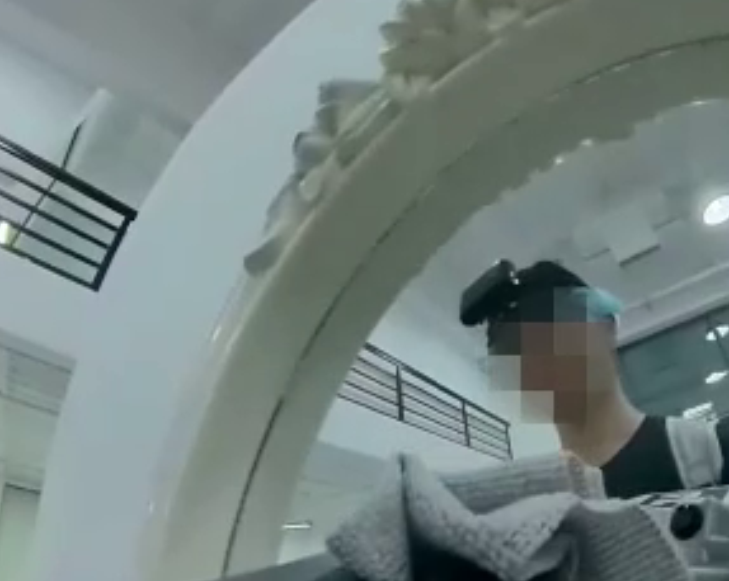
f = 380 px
Say how far the cloth at (461, 534) is from the point at (361, 318). Round it. Don't use digits.
thirteen centimetres
Find the depth of the point at (361, 318). Round it. Don't use digits.
twenty centimetres
Distance, the point at (610, 105) to the point at (260, 460)? Round it. Don't use digits.
twenty-three centimetres
Please report the distance between the lens and the cloth at (461, 534). Round it. Don't use digits.
eight centimetres
